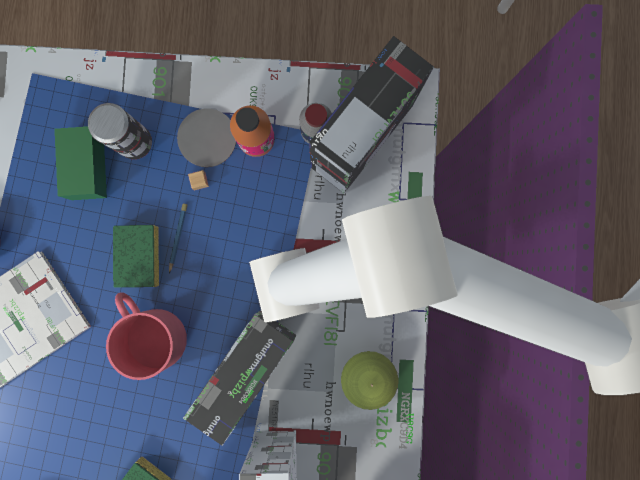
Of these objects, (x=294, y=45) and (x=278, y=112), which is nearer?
(x=278, y=112)

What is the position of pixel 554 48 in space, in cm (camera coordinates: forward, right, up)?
(88.7, 30.9, 25.2)

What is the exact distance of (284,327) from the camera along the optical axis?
0.987 meters

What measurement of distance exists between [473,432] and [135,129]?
78.4 centimetres

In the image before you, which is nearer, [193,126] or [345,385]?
[345,385]

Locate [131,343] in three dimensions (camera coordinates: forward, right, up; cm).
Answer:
(99.4, -27.8, -15.3)

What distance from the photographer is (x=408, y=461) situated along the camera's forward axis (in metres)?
0.991

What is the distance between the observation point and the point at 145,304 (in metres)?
1.001

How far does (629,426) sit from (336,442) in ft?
3.726

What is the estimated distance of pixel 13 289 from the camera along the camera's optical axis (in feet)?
3.245

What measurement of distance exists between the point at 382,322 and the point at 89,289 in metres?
0.438

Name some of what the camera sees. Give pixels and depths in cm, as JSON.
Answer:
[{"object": "pencil", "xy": [177, 236], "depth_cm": 99.8}, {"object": "cube", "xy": [198, 180], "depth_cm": 98.7}]

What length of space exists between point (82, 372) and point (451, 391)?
30.52 inches

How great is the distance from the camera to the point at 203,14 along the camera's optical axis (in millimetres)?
1839

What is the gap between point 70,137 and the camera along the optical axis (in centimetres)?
95.8

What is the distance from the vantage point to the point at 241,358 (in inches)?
35.45

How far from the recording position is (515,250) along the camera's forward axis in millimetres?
1015
